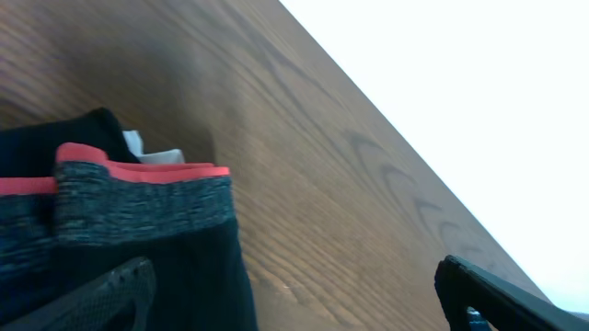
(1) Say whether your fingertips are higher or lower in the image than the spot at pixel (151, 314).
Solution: The fingertips are higher in the image.
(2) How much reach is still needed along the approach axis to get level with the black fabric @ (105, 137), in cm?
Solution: 15.2 centimeters or so.
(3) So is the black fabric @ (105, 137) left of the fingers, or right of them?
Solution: Easy: left.
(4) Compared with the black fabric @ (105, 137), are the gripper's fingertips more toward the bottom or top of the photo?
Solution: The gripper's fingertips are nearer the bottom of the photo than the black fabric @ (105, 137).
